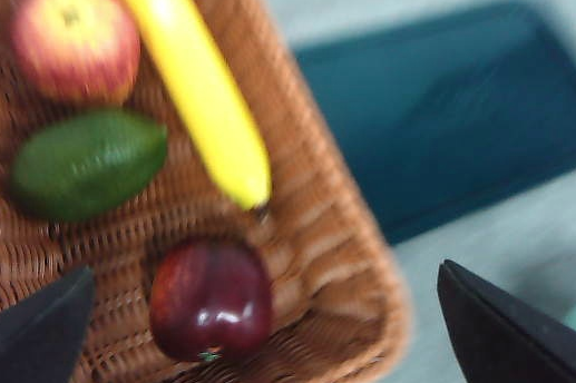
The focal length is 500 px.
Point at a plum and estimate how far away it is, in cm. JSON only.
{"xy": [212, 297], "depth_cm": 24.3}
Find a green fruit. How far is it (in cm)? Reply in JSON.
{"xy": [87, 165], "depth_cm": 26.1}
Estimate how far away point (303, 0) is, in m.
0.41
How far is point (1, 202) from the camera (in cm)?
26.5
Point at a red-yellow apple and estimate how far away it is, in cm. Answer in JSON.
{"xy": [77, 39], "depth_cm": 27.1}
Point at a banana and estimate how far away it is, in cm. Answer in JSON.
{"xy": [183, 57], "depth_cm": 30.4}
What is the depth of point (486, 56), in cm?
42.5
